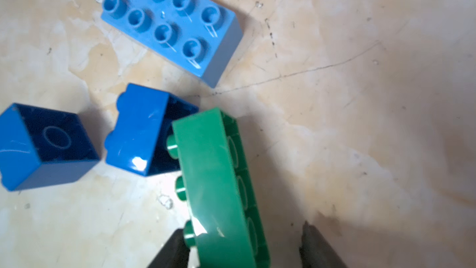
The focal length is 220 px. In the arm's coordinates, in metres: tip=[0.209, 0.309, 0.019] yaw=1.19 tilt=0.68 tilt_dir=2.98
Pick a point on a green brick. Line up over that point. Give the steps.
Green brick: at (221, 209)
Spot straight below the gripper: (244, 245)
Error right in the image ≈ -0.005 m
Error up in the image ≈ 0.017 m
Image right, in the arm's axes = (cos(yaw), sin(yaw)) = (cos(1.19), sin(1.19)) = (0.372, 0.928)
Image up, in the arm's axes = (-sin(yaw), cos(yaw)) = (-0.928, 0.372)
Move = error right * image right + error up * image up = -0.005 * (0.372, 0.928) + 0.017 * (-0.928, 0.372) = (-0.018, 0.002) m
Goal = tip + move = (0.209, 0.309) + (-0.018, 0.002) = (0.191, 0.311) m
Distance to move = sqrt((-0.018)^2 + 0.002^2) = 0.018 m
Lined up before moving (within 0.02 m)? 0.018 < 0.02, so yes
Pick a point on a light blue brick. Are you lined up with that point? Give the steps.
Light blue brick: at (170, 21)
Spot straight below the gripper: (244, 245)
Error right in the image ≈ -0.035 m
Error up in the image ≈ 0.095 m
Image right, in the arm's axes = (cos(yaw), sin(yaw)) = (cos(1.19), sin(1.19)) = (0.372, 0.928)
Image up, in the arm's axes = (-sin(yaw), cos(yaw)) = (-0.928, 0.372)
Move = error right * image right + error up * image up = -0.035 * (0.372, 0.928) + 0.095 * (-0.928, 0.372) = (-0.101, 0.003) m
Goal = tip + move = (0.209, 0.309) + (-0.101, 0.003) = (0.108, 0.312) m
Distance to move = sqrt((-0.101)^2 + 0.003^2) = 0.101 m
Lined up (within 0.02 m)? 0.101 >= 0.02, so no
